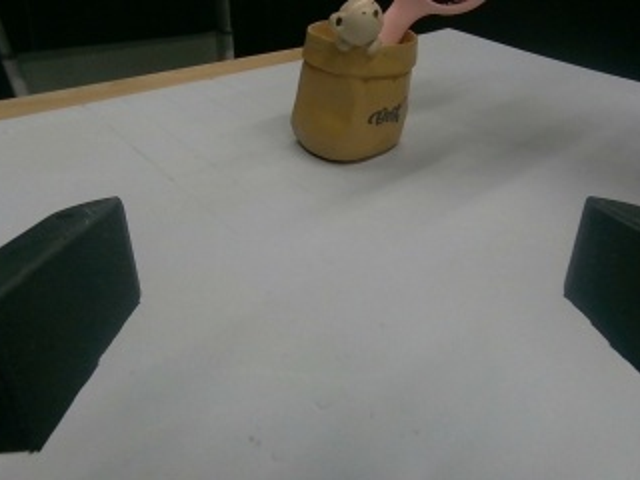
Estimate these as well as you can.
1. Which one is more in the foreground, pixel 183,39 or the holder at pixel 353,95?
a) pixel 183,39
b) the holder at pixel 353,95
b) the holder at pixel 353,95
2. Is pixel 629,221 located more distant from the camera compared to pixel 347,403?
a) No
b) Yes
a) No
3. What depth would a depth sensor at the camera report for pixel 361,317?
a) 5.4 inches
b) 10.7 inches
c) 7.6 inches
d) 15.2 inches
c) 7.6 inches
